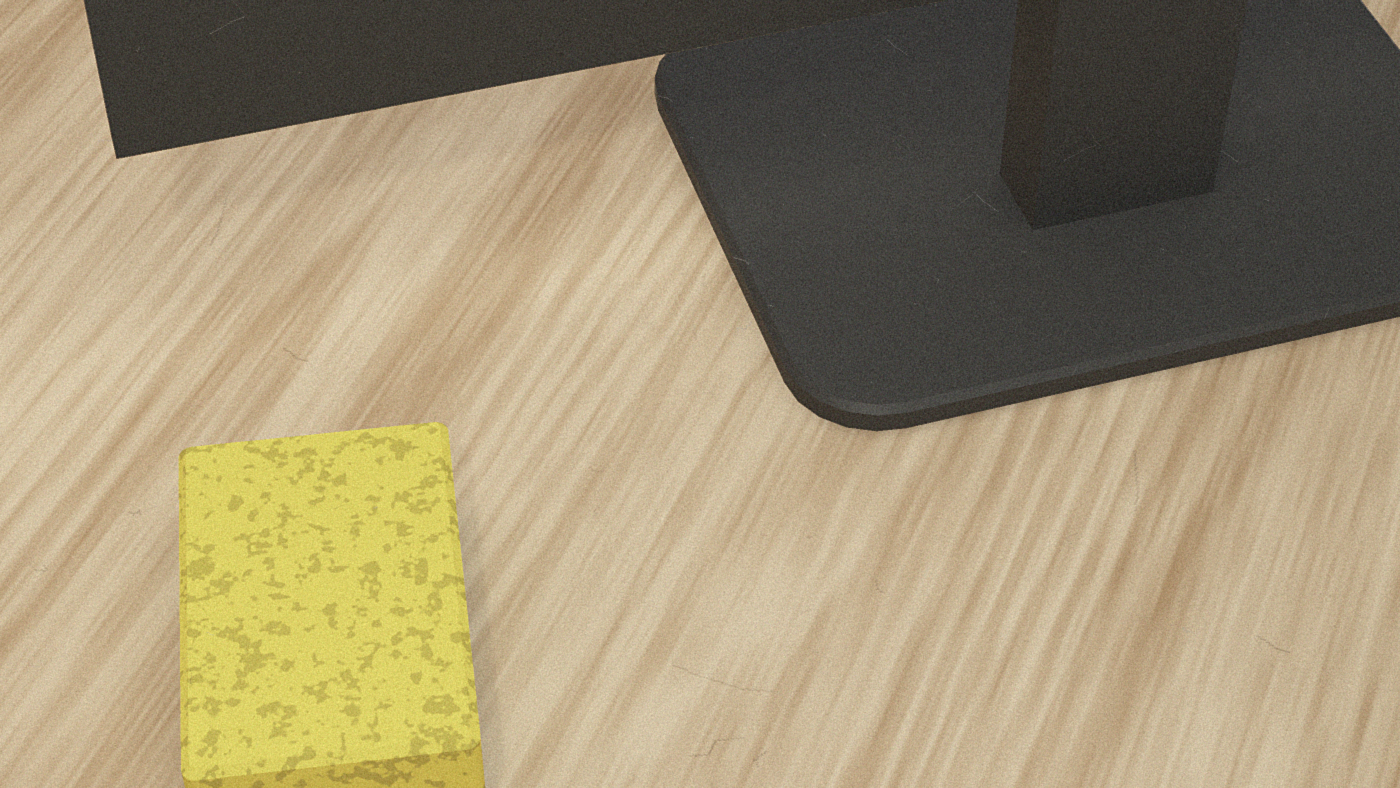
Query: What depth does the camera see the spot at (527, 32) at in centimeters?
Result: 68 cm.
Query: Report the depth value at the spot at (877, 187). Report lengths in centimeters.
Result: 76 cm.
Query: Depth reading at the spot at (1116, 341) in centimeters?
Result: 72 cm.
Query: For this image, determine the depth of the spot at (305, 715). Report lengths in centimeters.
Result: 60 cm.
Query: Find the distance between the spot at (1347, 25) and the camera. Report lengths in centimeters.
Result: 81 cm.
